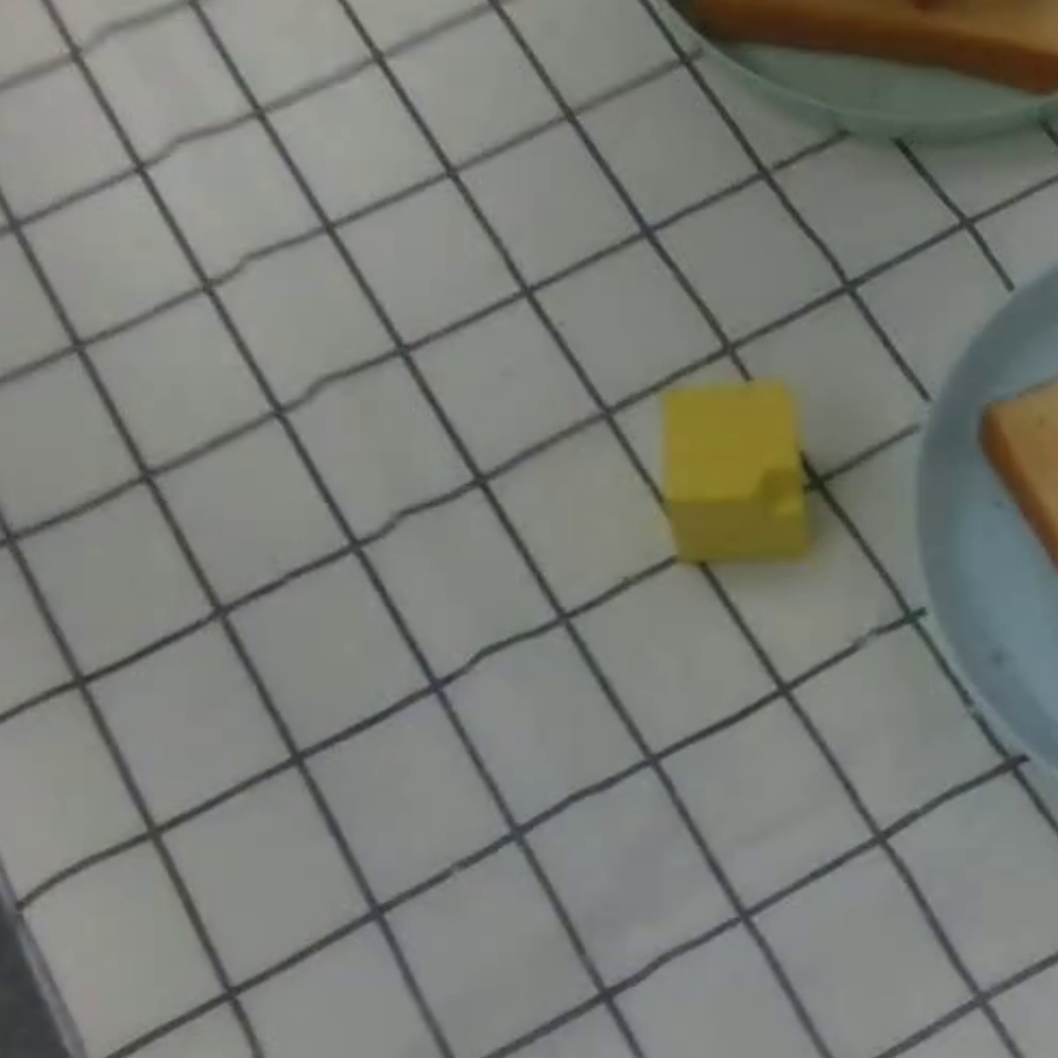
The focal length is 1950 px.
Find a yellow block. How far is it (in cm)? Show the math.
Location: (735, 491)
Edges: (724, 384), (740, 558)
Size in pixels = sqrt((740 - 724)^2 + (558 - 384)^2) = 175 px
Physical size: about 4.6 cm
Depth = focal length * physical size / size in pixels = 1950 * 4.6 / 175 = 51.3 cm
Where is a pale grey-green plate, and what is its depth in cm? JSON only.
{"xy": [871, 98], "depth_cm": 58.4}
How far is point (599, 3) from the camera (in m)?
0.61
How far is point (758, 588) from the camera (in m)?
0.52
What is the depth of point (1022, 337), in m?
0.55
